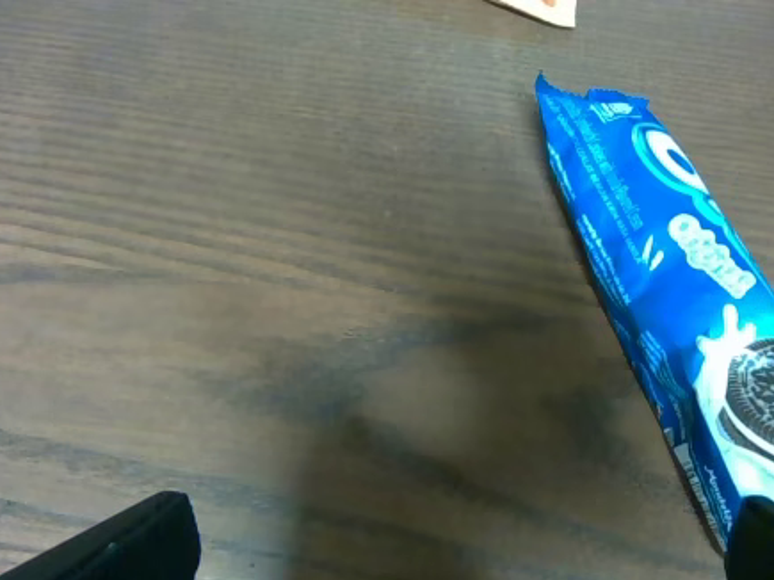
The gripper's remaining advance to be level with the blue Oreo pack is 55mm.
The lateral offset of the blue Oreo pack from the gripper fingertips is 82mm right.
